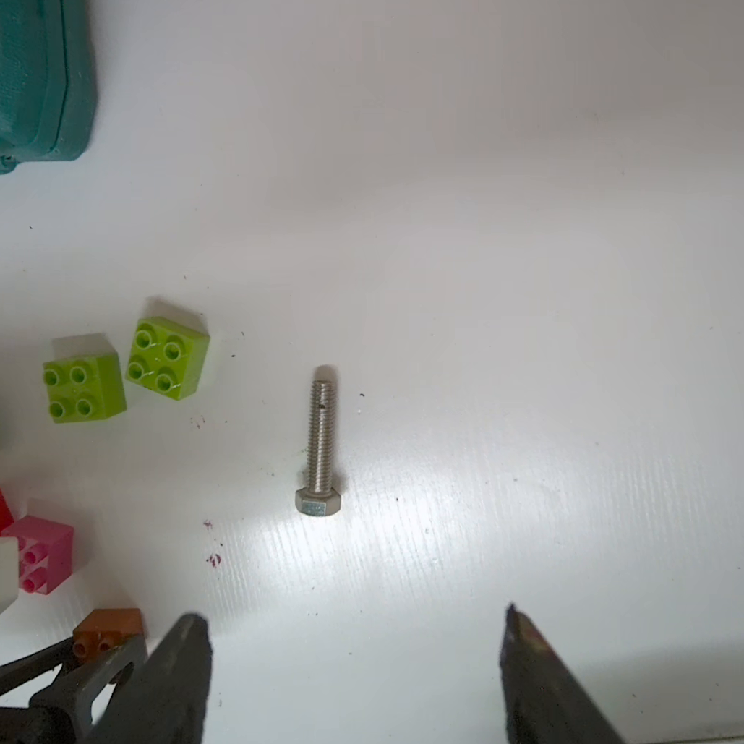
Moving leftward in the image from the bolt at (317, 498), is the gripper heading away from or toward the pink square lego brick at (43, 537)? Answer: Toward.
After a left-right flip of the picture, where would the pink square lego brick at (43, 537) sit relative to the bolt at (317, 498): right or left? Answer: Right.
